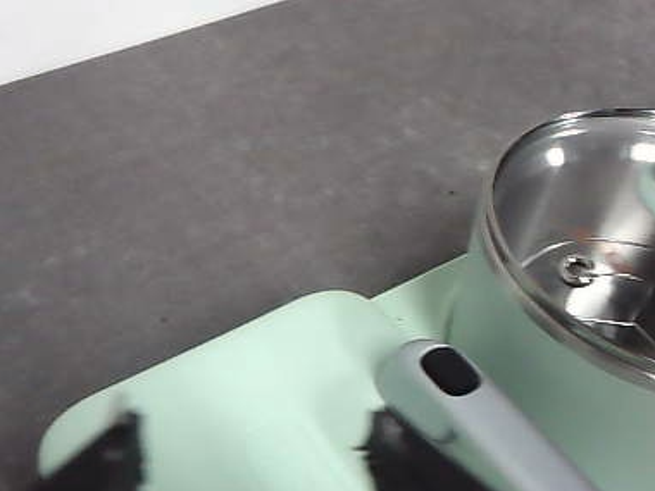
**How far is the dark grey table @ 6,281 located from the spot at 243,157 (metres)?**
0.191m

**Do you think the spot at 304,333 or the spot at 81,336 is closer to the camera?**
The spot at 304,333

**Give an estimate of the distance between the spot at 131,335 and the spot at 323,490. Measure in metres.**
0.194m

